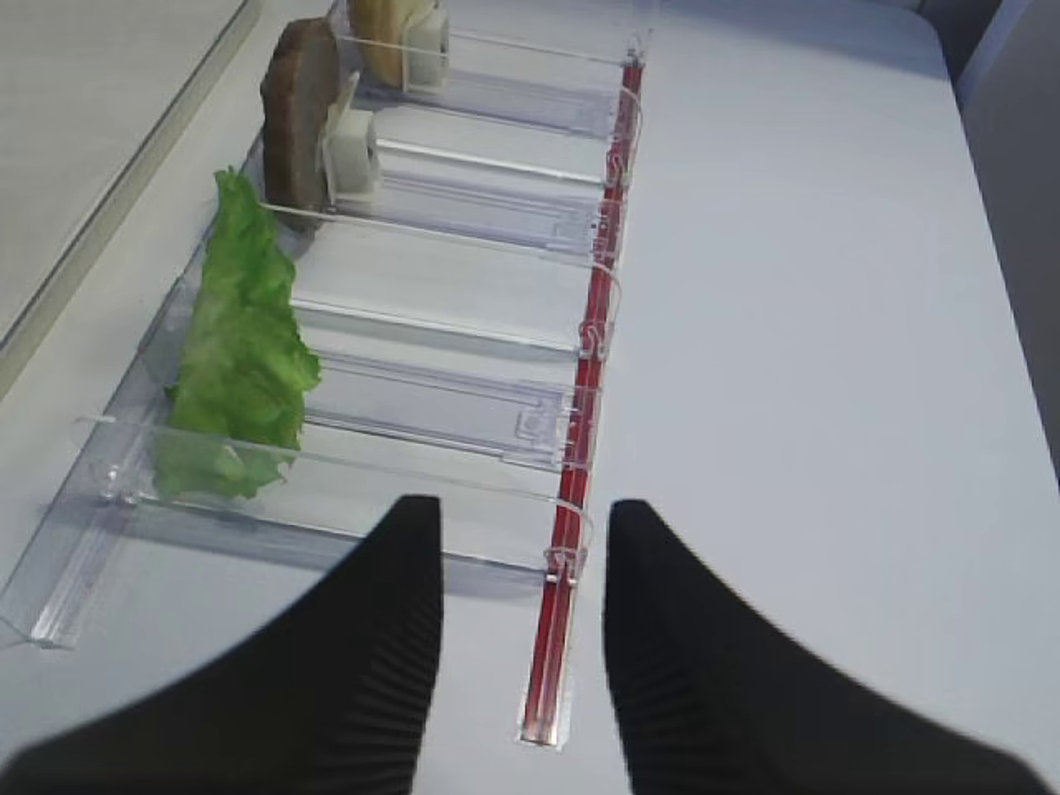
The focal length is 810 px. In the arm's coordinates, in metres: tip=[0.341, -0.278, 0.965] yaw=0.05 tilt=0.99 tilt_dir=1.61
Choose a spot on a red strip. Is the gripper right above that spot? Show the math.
Red strip: at (557, 600)
Spot straight below the gripper: (519, 753)
Offset right in the picture ≈ 0.013 m
Offset up in the picture ≈ 0.051 m
Picture right, in the arm's axes = (cos(yaw), sin(yaw)) = (cos(0.05), sin(0.05)) = (0.999, 0.050)
Picture up, in the arm's axes = (-sin(yaw), cos(yaw)) = (-0.050, 0.999)
Move = offset right × picture right + offset up × picture up = 0.013 × (0.999, 0.050) + 0.051 × (-0.050, 0.999) = (0.010, 0.052) m
New position = tip + move = (0.341, -0.278) + (0.010, 0.052) = (0.351, -0.226) m
Distance to move = √(0.010² + 0.052²) = 0.053 m
Lined up (within 0.02 m)? 0.053 ≥ 0.02, so no
